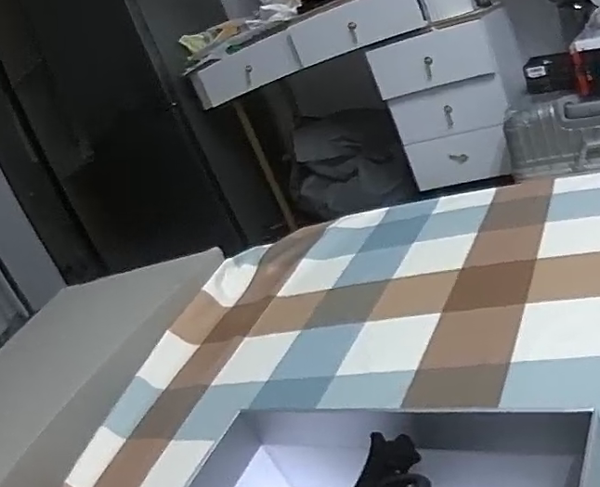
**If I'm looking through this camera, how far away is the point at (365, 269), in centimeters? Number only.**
52.6

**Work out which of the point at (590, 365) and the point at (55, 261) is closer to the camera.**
point at (590, 365)

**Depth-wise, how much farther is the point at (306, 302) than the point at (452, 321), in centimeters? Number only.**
13.0

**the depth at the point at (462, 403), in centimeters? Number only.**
30.6

